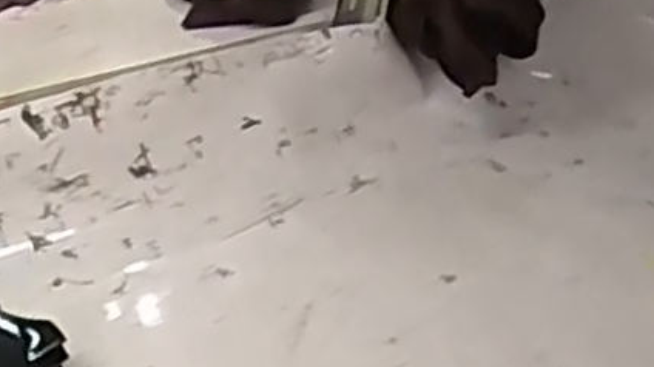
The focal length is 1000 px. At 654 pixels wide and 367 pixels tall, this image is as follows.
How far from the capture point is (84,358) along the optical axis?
630 mm

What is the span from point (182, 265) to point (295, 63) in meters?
0.217

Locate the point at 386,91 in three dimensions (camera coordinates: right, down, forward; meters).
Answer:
(0.052, -0.080, 0.870)

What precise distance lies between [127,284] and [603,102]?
18.30 inches

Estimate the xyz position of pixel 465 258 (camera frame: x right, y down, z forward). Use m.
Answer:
(0.098, 0.053, 0.704)

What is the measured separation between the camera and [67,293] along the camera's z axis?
2.295 feet

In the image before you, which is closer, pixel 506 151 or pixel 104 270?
pixel 104 270

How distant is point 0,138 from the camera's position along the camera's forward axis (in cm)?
74.4

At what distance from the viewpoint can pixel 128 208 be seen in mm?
765

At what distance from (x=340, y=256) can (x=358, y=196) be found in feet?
0.280

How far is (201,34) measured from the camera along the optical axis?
2.760ft

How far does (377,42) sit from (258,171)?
15.8 centimetres

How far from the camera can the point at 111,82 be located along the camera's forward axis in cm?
78.5

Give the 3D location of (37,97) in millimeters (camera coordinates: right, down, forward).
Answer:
(-217, -64, 763)

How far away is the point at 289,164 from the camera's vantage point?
81.9 cm

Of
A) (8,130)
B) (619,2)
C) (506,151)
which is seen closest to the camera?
(8,130)

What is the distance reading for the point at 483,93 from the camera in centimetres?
90.3

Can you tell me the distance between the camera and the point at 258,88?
0.832 m

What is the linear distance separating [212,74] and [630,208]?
35.0 centimetres

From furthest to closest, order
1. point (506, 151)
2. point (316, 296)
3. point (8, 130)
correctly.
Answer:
point (506, 151), point (8, 130), point (316, 296)

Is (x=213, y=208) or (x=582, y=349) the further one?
(x=213, y=208)

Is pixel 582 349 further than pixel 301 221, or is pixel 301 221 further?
pixel 301 221

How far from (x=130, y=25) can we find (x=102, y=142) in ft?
0.445
